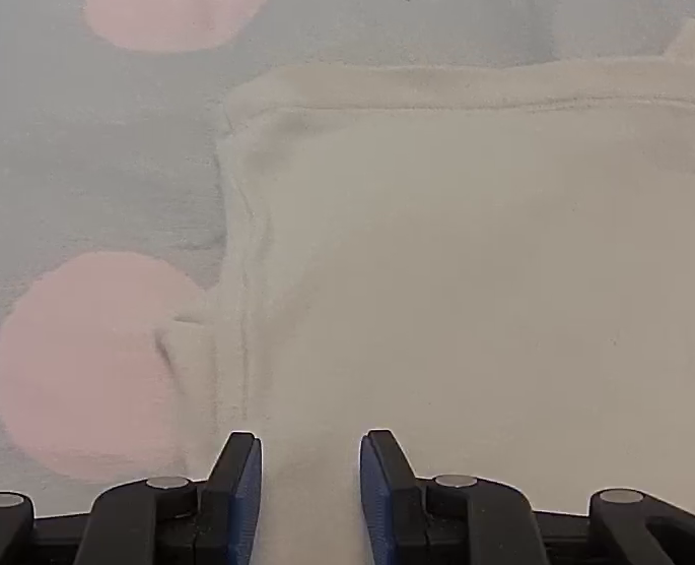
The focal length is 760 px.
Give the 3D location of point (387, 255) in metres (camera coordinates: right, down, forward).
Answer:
(0.012, -0.008, 0.229)

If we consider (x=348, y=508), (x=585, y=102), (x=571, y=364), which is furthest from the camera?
(x=585, y=102)

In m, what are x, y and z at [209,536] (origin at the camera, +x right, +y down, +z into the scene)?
(-0.019, 0.035, 0.100)

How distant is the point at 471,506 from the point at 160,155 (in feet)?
0.593

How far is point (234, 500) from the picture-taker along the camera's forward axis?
0.362 ft

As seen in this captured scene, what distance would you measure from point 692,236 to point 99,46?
22.3 cm

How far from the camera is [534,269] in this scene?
0.746 feet

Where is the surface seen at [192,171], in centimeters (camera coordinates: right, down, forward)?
(-5.1, -3.6, 24.3)

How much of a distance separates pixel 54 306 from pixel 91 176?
0.156ft

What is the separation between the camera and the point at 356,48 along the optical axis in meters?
0.269

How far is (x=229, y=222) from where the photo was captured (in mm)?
235

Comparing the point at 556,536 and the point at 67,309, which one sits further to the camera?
the point at 67,309

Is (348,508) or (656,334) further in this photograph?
(656,334)

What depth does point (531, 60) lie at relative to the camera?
27.0 cm

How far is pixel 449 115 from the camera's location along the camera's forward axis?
25.0 centimetres

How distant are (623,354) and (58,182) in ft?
0.621

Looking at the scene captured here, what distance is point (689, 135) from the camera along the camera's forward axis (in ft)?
0.813

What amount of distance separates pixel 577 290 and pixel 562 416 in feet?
0.132

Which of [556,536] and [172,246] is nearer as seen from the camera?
[556,536]

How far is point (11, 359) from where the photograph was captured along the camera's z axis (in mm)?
214

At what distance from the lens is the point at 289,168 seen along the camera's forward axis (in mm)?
241

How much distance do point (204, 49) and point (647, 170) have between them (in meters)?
0.163

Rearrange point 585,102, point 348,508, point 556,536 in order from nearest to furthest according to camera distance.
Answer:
point 556,536 → point 348,508 → point 585,102
